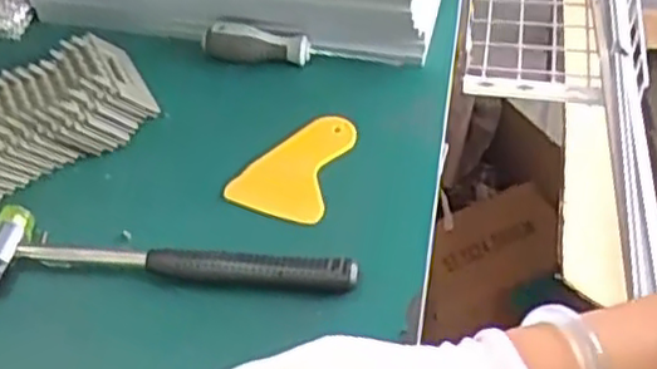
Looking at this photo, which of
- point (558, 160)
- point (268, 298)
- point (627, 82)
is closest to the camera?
point (268, 298)

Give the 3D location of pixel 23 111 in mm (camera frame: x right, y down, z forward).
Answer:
(-217, -52, 603)

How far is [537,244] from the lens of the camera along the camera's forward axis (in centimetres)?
121.7

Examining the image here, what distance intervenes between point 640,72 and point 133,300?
0.617 meters

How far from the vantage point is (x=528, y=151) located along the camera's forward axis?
1.268m

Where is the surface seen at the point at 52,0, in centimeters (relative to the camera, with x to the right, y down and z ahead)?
(-23.2, -15.5, 71.3)

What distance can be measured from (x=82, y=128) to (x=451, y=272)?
0.705m

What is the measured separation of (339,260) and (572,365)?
17.5cm

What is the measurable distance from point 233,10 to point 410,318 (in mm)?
302

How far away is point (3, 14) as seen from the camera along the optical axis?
0.716 meters

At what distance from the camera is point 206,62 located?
2.261ft

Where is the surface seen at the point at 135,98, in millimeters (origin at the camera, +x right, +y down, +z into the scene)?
(-144, -64, 631)

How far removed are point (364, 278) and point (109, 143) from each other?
0.222 meters

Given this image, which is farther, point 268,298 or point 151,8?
point 151,8

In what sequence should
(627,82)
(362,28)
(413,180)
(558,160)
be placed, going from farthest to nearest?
(558,160) → (627,82) → (362,28) → (413,180)

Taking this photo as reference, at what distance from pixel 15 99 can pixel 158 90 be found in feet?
0.356

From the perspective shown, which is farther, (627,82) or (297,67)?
(627,82)

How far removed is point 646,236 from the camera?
3.418 ft

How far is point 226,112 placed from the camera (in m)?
0.652

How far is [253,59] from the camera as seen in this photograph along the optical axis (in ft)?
2.237

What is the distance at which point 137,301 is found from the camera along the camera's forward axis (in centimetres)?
52.8

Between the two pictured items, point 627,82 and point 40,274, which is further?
point 627,82

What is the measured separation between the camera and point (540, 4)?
1026 millimetres
